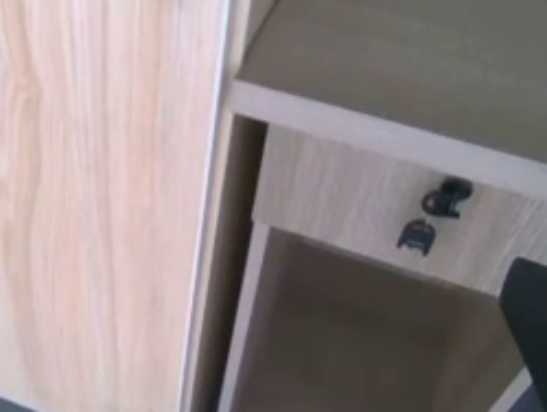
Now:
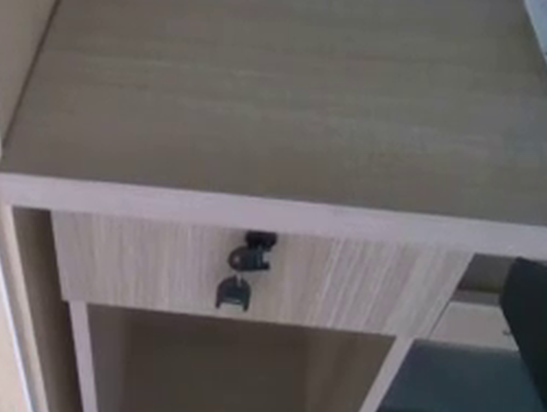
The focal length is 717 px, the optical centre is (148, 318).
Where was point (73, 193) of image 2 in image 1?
[294, 110]
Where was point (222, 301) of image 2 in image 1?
[404, 243]
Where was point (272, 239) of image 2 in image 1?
[468, 189]
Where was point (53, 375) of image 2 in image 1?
[216, 298]
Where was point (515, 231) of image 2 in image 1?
out of view
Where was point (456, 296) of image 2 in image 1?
out of view
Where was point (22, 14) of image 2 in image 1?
out of view
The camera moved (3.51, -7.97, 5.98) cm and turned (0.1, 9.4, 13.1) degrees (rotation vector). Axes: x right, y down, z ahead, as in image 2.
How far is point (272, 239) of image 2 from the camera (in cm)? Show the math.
In image 1: (468, 189)
Lens distortion: small
Without the rotation = (468, 189) rotated by (-0.1, -9.4, -13.1) degrees = (302, 144)
Shift in y = 144 - 239 = -95 px
Pixels from centre = 144 - 318 = -174 px
Depth = (focal length * move down - pixels from centre * move ahead) / shift = (717 * (-7.97) - (-174) * 5.98) / (-95) = (-5714.49 - (-1040.52)) / (-95) = -4673.97 / (-95) = 49.2 cm
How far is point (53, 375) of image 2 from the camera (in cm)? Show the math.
In image 1: (216, 298)
Lens distortion: small
Without the rotation = (216, 298) rotated by (-0.1, -9.4, -13.1) degrees = (93, 298)
Shift in y = 298 - 375 = -77 px
Pixels from centre = 298 - 318 = -20 px
Depth = (focal length * move down - pixels from centre * move ahead) / shift = (717 * (-7.97) - (-20) * 5.98) / (-77) = (-5714.49 - (-119.6)) / (-77) = -5594.89 / (-77) = 72.7 cm
